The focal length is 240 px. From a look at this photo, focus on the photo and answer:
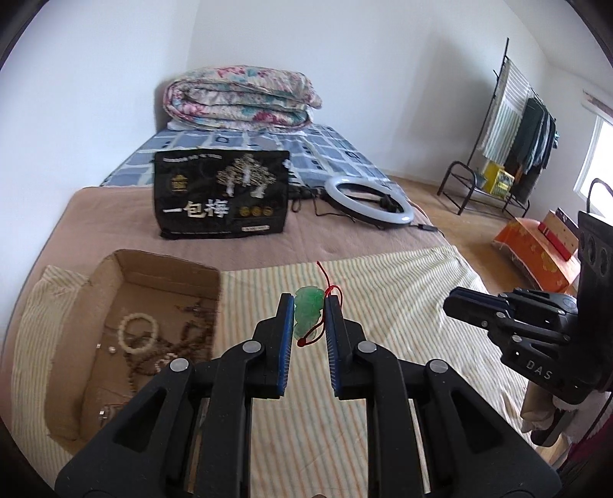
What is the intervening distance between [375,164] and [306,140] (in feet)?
3.193

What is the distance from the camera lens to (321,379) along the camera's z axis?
24.5 centimetres

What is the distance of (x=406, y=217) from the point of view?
1.799 feet

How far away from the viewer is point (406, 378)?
0.065 m

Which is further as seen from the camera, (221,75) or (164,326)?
(221,75)

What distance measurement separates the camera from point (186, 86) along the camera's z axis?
76.3 centimetres

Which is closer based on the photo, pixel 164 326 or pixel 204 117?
pixel 164 326

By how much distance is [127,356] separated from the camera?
19.2 centimetres

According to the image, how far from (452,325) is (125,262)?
526 millimetres

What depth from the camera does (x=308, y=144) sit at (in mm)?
1008

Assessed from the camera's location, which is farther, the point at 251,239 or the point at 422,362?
the point at 251,239

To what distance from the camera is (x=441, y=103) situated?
5.001 ft

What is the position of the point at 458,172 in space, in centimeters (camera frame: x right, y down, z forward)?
(142.7, -65.7, 183.6)

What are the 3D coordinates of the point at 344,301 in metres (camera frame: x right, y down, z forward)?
(0.056, 0.090, 0.348)

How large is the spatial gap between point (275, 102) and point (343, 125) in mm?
759

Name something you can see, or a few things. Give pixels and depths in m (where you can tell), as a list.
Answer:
- ring light [369,199]
- cardboard box [127,268]: 0.256 m
- folded quilt [241,96]: 0.898 m
- green jade pendant [307,315]: 0.132 m
- clothes rack [513,134]
- black snack bag [221,199]: 0.377 m

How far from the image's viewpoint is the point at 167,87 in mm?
724

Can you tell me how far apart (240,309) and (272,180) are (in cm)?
22.0
